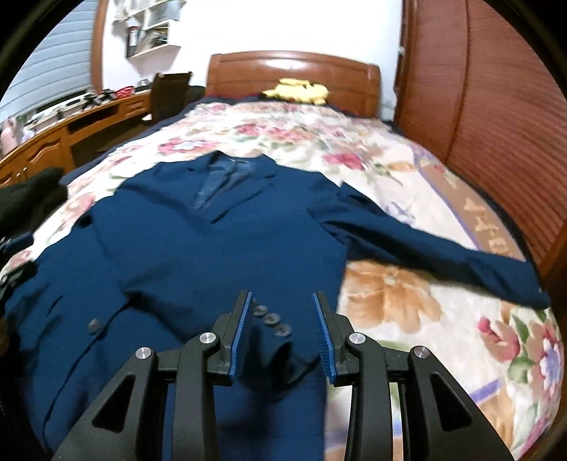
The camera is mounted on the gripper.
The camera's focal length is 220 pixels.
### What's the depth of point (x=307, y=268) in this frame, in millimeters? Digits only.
246

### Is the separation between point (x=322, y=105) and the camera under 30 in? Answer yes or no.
No

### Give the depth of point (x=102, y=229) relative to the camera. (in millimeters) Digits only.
251

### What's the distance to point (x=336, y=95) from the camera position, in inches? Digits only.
56.6

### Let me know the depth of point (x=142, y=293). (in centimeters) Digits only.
18.1

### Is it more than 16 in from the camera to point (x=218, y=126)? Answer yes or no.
Yes

